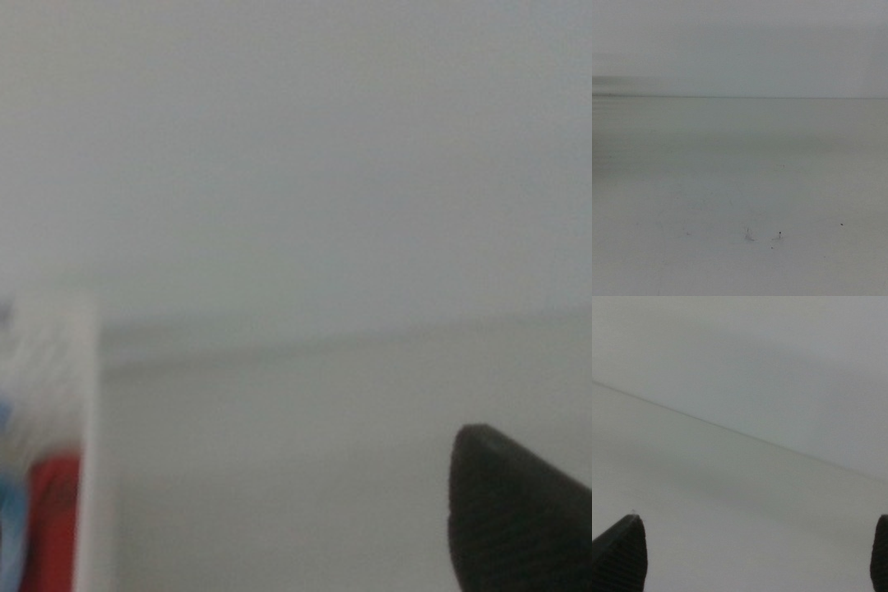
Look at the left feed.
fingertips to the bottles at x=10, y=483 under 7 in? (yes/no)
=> no
